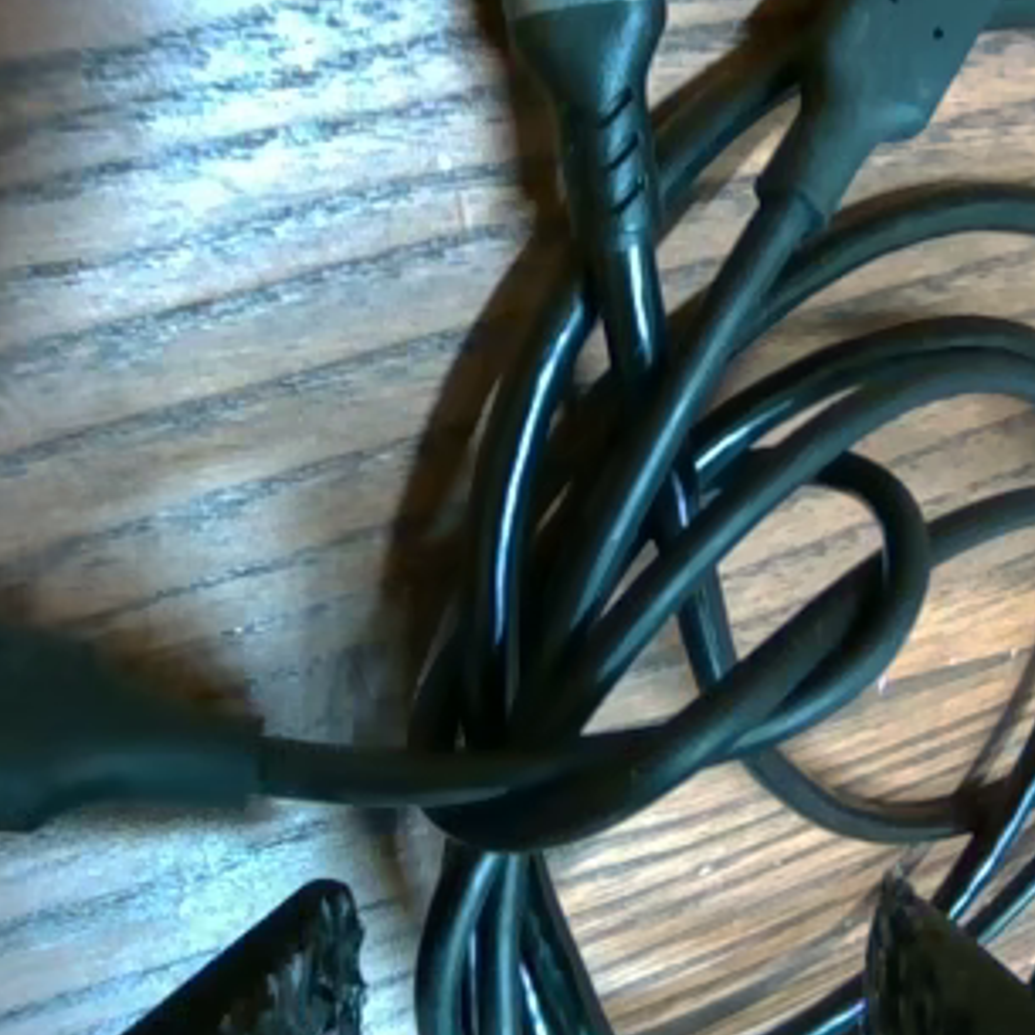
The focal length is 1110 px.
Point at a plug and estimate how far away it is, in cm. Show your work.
Position in the image: (907, 11)
Endpoints: (818, 21), (940, 95)
Span in pixels = √((940 - 818)² + (95 - 21)²) = 143 px
Real span ≈ 1.3 cm
Distance from the camera = focal length × real span / span in pixels = 1110 × 1.3 / 143 = 10.1 cm
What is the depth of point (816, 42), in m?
0.09
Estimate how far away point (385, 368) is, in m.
0.09
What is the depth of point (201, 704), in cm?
9.5
